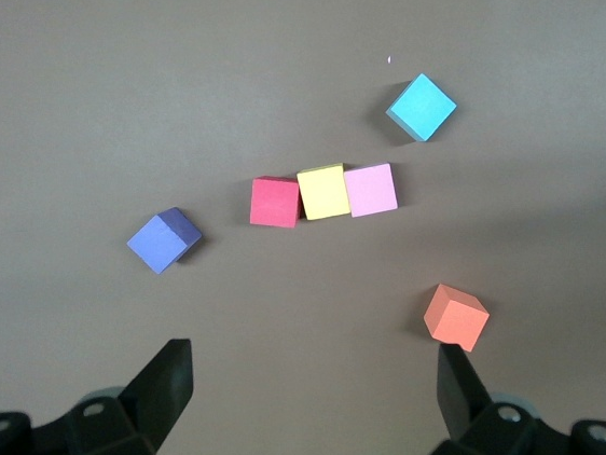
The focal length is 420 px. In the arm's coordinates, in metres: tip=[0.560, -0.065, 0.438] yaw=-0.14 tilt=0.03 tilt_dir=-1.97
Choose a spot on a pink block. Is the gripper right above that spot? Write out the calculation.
Pink block: at (368, 184)
Where the gripper would land: (337, 213)
Offset right in the image ≈ 0.041 m
Offset up in the image ≈ 0.045 m
Image right, in the arm's axes = (cos(yaw), sin(yaw)) = (cos(-0.14), sin(-0.14)) = (0.990, -0.140)
Image up, in the arm's axes = (-sin(yaw), cos(yaw)) = (0.140, 0.990)
Move = offset right · image right + offset up · image up = 0.041 · (0.990, -0.140) + 0.045 · (0.140, 0.990) = (0.047, 0.039) m
Target = tip + move = (0.560, -0.065) + (0.047, 0.039) = (0.607, -0.026) m
Length of the move = √(0.047² + 0.039²) = 0.061 m
Lined up (within 0.02 m)? 0.061 ≥ 0.02, so no
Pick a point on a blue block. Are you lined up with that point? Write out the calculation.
Blue block: at (423, 107)
Where the gripper would land: (337, 213)
Offset right in the image ≈ 0.112 m
Offset up in the image ≈ 0.141 m
Image right, in the arm's axes = (cos(yaw), sin(yaw)) = (cos(-0.14), sin(-0.14)) = (0.990, -0.140)
Image up, in the arm's axes = (-sin(yaw), cos(yaw)) = (0.140, 0.990)
Move = offset right · image right + offset up · image up = 0.112 · (0.990, -0.140) + 0.141 · (0.140, 0.990) = (0.131, 0.124) m
Target = tip + move = (0.560, -0.065) + (0.131, 0.124) = (0.691, 0.059) m
Length of the move = √(0.131² + 0.124²) = 0.180 m
Lined up (within 0.02 m)? 0.180 ≥ 0.02, so no
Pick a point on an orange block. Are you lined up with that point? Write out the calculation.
Orange block: at (457, 317)
Where the gripper would land: (337, 213)
Offset right in the image ≈ 0.161 m
Offset up in the image ≈ -0.138 m
Image right, in the arm's axes = (cos(yaw), sin(yaw)) = (cos(-0.14), sin(-0.14)) = (0.990, -0.140)
Image up, in the arm's axes = (-sin(yaw), cos(yaw)) = (0.140, 0.990)
Move = offset right · image right + offset up · image up = 0.161 · (0.990, -0.140) + (-0.138) · (0.140, 0.990) = (0.140, -0.159) m
Target = tip + move = (0.560, -0.065) + (0.140, -0.159) = (0.700, -0.224) m
Length of the move = √(0.140² + (-0.159)²) = 0.212 m
Lined up (within 0.02 m)? 0.212 ≥ 0.02, so no
